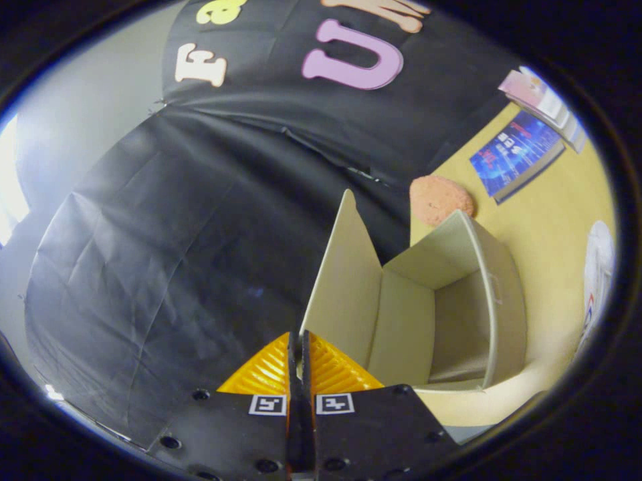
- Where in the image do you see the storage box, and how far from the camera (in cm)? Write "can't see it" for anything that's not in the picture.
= (469, 300), 30.9cm
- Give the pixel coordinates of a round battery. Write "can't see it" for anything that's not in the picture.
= can't see it
